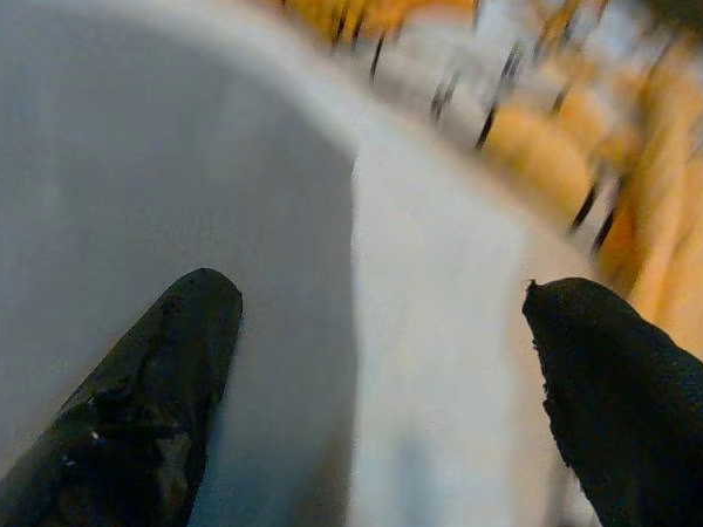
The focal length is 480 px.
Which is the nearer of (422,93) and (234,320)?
(234,320)

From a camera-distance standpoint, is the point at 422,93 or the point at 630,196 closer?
the point at 630,196

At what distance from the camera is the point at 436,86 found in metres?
0.406

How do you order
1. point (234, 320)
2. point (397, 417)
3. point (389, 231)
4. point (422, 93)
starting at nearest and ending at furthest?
point (234, 320)
point (397, 417)
point (389, 231)
point (422, 93)

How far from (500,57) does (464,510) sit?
37.5 centimetres

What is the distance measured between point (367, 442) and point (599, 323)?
17.2 centimetres

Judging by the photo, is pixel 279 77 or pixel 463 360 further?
pixel 279 77

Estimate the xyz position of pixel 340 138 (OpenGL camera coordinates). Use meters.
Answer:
(-0.009, 0.101, -0.381)

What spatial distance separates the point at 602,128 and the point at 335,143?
225 mm

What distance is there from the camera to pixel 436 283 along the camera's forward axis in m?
0.311

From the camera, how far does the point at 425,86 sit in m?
0.410

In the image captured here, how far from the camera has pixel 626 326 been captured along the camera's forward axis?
0.077m

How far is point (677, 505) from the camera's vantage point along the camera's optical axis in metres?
0.059

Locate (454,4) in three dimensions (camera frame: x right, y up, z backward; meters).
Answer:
(0.101, 0.255, -0.458)

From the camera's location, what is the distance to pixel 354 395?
0.242m

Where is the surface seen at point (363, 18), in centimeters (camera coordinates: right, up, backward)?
(1.1, 22.6, -43.0)

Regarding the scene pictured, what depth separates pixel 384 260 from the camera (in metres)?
0.308

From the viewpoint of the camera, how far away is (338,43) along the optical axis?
443 millimetres

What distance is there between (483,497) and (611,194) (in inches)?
9.74

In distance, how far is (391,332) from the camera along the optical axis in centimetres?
27.4

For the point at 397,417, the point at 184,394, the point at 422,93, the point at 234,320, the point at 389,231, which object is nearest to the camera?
the point at 184,394

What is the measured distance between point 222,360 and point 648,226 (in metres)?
0.305
